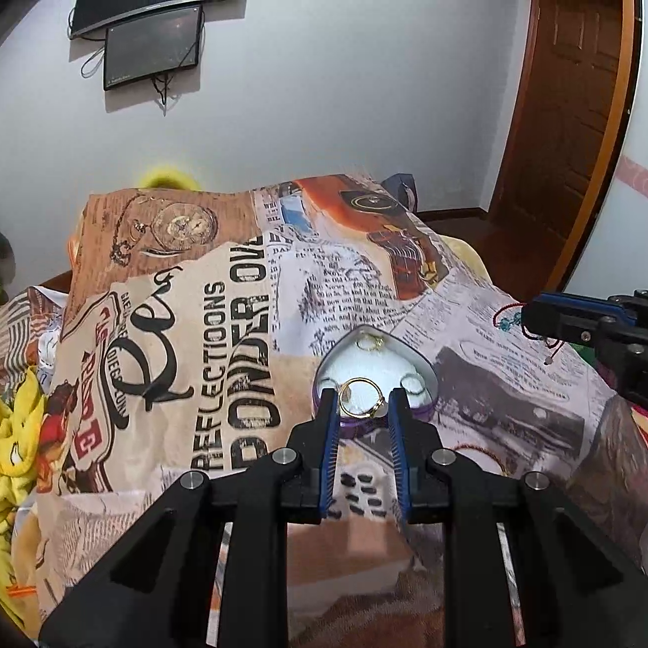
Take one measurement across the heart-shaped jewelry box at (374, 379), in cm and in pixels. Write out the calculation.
Actual size ~ 9.9 cm
Opposite edges: (325, 355), (433, 409)
Apparent size = sqrt((433 - 325)**2 + (409 - 355)**2) = 121 px
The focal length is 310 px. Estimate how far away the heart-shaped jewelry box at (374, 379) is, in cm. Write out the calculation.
Depth = focal length * actual size / apparent size = 310 * 9.9 / 121 = 25.4 cm
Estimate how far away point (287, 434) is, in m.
0.210
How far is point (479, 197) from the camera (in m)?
2.081
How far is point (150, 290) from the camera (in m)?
0.335
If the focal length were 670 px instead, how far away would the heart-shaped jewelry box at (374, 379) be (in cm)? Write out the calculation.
Depth = focal length * actual size / apparent size = 670 * 9.9 / 121 = 54.8 cm
